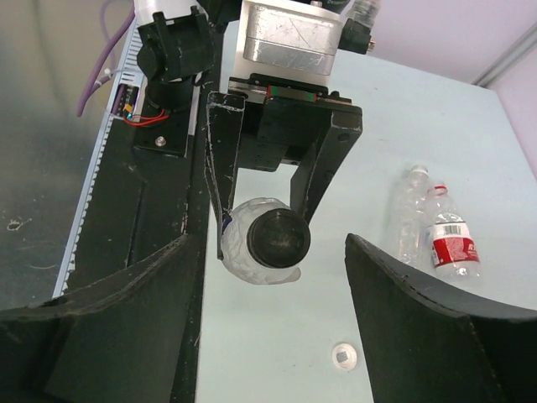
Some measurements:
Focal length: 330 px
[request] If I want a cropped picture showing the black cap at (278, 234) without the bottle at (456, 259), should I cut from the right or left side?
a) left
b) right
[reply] b
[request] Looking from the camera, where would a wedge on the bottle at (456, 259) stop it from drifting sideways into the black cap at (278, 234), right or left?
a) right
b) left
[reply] b
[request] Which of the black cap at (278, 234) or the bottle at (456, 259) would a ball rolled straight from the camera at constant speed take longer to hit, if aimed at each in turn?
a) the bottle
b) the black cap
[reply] a
